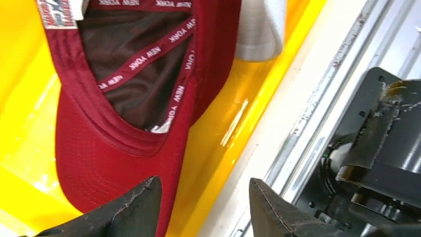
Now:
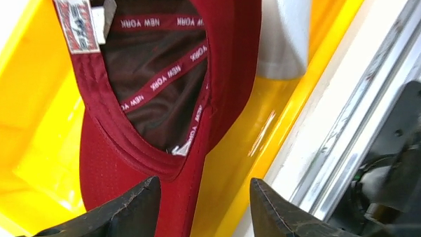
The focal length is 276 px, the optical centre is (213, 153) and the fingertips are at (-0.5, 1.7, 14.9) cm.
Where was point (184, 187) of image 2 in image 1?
[165, 163]
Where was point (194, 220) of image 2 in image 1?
[176, 198]
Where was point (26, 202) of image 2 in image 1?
out of view
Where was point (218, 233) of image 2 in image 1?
[198, 209]
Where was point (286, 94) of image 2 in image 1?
[262, 75]
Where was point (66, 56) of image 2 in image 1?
[39, 32]
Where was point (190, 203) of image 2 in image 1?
[172, 180]
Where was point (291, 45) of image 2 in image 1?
[270, 22]
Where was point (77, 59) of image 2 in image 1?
[52, 36]
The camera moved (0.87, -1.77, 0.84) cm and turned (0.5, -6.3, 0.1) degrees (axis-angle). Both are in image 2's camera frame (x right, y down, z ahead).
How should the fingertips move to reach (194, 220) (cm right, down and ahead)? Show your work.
Same point in image 1: (176, 198)
Lens distortion: small
Corrected for the turn = (176, 198) rotated by (-0.5, 6.3, -0.1) degrees = (207, 200)
Shift in y = 200 − 220 = -20 px
Pixels from centre = 200 − 153 = 47 px
Depth = (focal length × move down − pixels from centre × move ahead) / shift = (276 × (-1.77) − 47 × 0.84) / (-20) = (-488.52 − 39.48) / (-20) = -528 / (-20) = 26.4 cm
Right of the camera = (x − centre x) × depth / focal length = (194 − 213) × 26.4 / 276 = -1.8 cm
Down from the camera = (y − centre y) × depth / focal length = (220 − 153) × 26.4 / 276 = 6.4 cm
Offset = (right, down, depth) − fingertips = (-1.8, 6.4, 26.4) − (-0.5, 1.7, 14.9) = (-1.3, 4.7, 11.5) cm
If I closed now, would that point be between the fingertips? no
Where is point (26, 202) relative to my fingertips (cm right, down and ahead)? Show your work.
Same point in image 1: out of view, so can't triangulate
Estimated depth ≈ 25.9 cm
Right of the camera ≈ -17.8 cm
Down from the camera ≈ 4.6 cm
Offset = (right, down, depth) − fingertips = (-17.8, 4.6, 25.9) − (-0.5, 1.7, 14.9) = (-17.3, 2.9, 11.0) cm
If I closed now, would that point be between the fingertips? no
